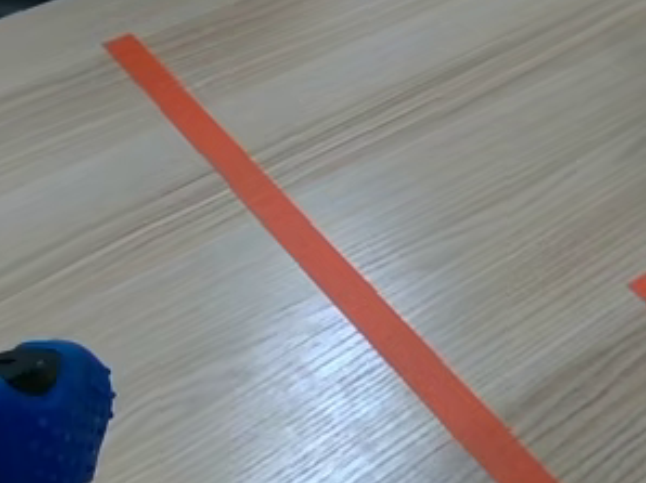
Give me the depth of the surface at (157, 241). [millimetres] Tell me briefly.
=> The distance from the camera to the surface at (157, 241) is 426 millimetres.
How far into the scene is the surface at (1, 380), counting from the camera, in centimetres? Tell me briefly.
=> In this image, the depth of the surface at (1, 380) is roughly 9.3 centimetres.
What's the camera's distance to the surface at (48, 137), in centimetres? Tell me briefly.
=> The camera is separated from the surface at (48, 137) by 48.4 centimetres.
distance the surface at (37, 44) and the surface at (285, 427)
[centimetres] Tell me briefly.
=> A string stretched from the surface at (37, 44) to the surface at (285, 427) would measure 31.7 centimetres.
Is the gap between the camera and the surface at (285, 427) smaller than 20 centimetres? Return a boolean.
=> false
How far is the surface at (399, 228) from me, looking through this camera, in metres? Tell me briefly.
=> From the viewpoint of this photo, the surface at (399, 228) is 0.424 metres away.
